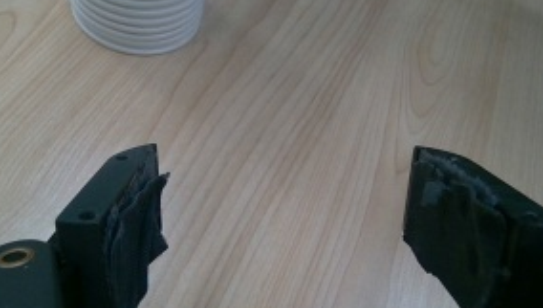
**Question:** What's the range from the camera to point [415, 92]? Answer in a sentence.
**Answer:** Along the camera's viewing axis, point [415, 92] is 0.264 metres out.

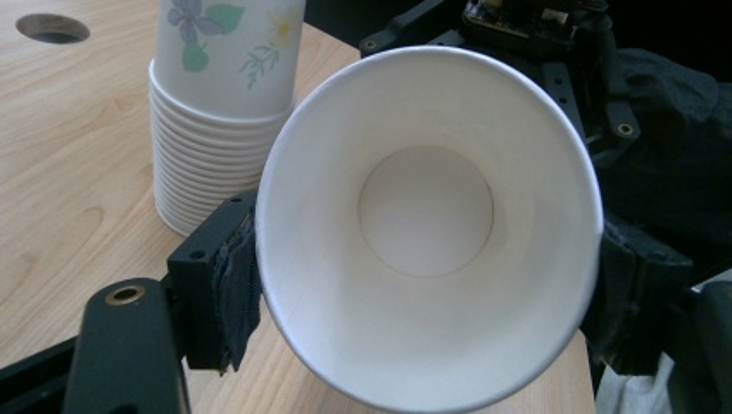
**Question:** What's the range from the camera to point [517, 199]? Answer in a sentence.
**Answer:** Along the camera's viewing axis, point [517, 199] is 0.106 metres out.

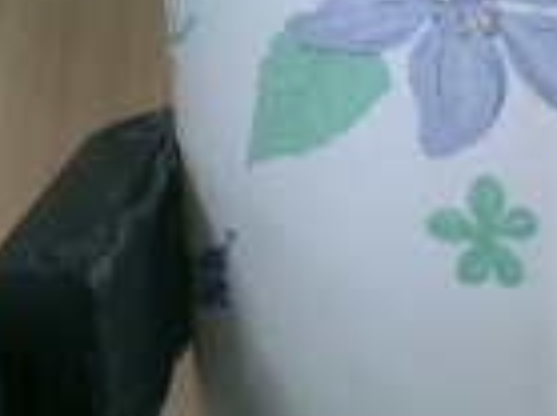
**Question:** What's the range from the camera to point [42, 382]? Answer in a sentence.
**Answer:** Along the camera's viewing axis, point [42, 382] is 0.072 metres out.

